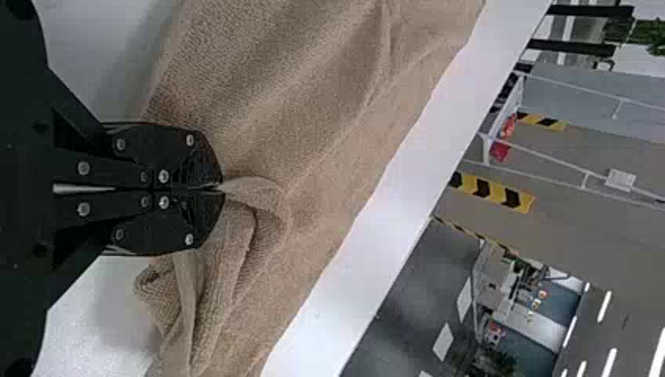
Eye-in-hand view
Work out how much farther point x=551, y=285 lies from the camera than point x=545, y=261 does.
A: 30.1 ft B: 6.3 ft C: 10.6 ft D: 17.9 ft
Answer: A
what is distance of point x=573, y=264 to the camera
A: 0.9 ft B: 1.9 ft C: 7.6 ft D: 3.8 ft
Answer: C
5.2 ft — is point x=579, y=132 closer than that to the camera?
A: No B: Yes
Answer: A
